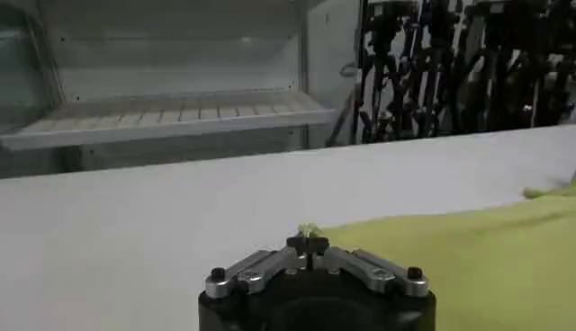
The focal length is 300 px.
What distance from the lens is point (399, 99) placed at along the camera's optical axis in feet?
3.352

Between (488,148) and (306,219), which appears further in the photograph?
(488,148)

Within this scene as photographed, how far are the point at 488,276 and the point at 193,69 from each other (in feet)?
3.724

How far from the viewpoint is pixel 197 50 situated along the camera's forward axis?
110.6cm

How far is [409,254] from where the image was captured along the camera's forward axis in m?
0.257

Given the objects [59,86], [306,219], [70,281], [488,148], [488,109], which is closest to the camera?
[70,281]

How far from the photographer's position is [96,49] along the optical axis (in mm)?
1020

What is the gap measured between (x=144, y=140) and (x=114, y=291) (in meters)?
1.039

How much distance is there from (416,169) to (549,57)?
4.365 feet

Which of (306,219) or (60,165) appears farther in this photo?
(60,165)

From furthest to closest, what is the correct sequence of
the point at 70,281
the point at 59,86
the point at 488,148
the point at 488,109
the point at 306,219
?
the point at 488,109, the point at 59,86, the point at 488,148, the point at 306,219, the point at 70,281

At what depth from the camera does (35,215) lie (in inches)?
12.63

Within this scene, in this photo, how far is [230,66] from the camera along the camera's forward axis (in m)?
1.158

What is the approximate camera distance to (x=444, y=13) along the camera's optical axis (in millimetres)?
1095

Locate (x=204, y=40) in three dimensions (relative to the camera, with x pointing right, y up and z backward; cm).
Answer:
(-31.2, 47.7, -109.8)

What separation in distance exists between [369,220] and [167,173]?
279 mm

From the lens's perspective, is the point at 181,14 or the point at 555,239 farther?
the point at 181,14

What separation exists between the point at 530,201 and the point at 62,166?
1.348 metres

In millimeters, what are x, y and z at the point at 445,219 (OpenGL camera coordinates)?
(159, -51, -298)

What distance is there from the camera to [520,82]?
123.1 cm

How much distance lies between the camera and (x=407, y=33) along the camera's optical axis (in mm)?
949

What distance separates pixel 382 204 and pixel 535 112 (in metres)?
1.393

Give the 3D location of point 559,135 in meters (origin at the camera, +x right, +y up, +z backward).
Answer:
(0.508, 0.064, -0.553)
